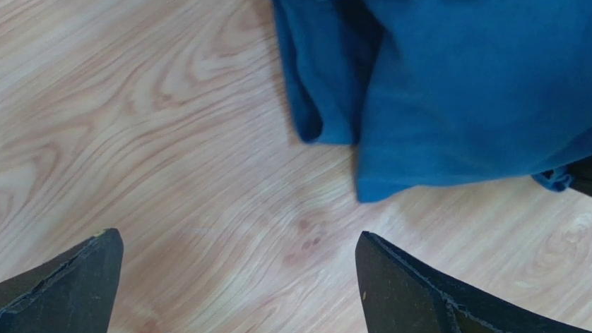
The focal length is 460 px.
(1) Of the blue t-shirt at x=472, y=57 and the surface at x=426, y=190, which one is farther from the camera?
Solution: The surface at x=426, y=190.
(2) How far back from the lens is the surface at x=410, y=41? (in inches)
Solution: It's 7.2 in away.
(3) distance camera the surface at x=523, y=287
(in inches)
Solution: Around 11.1 in.
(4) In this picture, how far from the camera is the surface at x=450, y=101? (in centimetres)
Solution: The surface at x=450, y=101 sits about 19.3 cm away.
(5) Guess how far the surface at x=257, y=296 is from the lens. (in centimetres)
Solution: The surface at x=257, y=296 sits about 23.0 cm away.
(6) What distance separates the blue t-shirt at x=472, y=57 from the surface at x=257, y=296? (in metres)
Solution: My estimate is 0.145 m.
